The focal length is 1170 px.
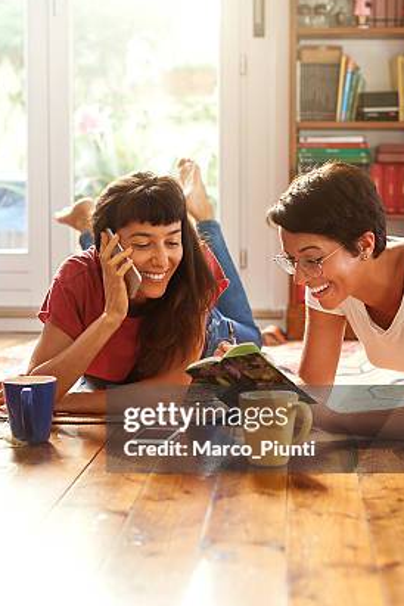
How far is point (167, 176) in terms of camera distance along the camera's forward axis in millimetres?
2313

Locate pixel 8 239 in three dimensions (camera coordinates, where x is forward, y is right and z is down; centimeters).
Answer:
(531, -89, -29)

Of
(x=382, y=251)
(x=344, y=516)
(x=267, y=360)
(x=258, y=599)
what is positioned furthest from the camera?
(x=382, y=251)

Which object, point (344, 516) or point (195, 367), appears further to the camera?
point (195, 367)

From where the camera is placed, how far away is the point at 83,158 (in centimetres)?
529

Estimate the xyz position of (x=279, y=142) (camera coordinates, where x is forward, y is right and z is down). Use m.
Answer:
(5.18, 0.34, -0.71)

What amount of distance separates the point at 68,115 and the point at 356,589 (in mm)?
4322

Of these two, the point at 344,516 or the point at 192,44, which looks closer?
the point at 344,516

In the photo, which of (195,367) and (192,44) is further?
(192,44)

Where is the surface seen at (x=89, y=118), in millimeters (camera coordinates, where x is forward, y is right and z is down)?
(5270, -512, -837)

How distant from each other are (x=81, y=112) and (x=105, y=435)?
367 cm

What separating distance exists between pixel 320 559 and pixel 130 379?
47.0 inches

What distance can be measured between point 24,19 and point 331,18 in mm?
1381

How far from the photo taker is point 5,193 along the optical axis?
528 centimetres

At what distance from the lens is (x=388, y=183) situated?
4.94 metres

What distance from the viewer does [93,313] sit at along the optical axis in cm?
229

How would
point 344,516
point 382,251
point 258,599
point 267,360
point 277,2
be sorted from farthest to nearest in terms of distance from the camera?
point 277,2 > point 382,251 > point 267,360 > point 344,516 > point 258,599

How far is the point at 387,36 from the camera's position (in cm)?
498

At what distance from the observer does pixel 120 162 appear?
5.30m

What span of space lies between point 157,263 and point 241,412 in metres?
0.67

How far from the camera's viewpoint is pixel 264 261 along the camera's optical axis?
17.2 ft

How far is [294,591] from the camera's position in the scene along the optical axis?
1113mm

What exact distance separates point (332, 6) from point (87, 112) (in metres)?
1.19
